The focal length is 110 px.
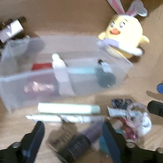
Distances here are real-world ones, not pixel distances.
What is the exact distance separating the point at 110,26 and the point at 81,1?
0.475 feet

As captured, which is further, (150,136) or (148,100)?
(148,100)

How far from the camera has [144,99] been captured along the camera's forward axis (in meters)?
0.257

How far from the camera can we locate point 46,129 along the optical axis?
15.7 centimetres

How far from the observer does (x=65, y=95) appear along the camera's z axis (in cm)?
20.7

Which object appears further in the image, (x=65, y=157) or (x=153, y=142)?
(x=153, y=142)

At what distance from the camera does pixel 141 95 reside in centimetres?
26.8

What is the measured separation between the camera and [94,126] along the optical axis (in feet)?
0.511

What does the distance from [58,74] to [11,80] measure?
6.9 centimetres

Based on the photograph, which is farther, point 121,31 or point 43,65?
point 121,31

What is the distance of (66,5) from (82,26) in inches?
4.19

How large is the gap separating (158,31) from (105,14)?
0.723 feet

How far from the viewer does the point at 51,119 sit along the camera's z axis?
0.164m

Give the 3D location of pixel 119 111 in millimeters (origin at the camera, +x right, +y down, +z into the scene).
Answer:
(74, 55, 199)

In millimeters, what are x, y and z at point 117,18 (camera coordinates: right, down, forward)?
(133, -232, 346)

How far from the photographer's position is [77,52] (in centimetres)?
33.4

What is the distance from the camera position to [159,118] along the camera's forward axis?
0.214 metres
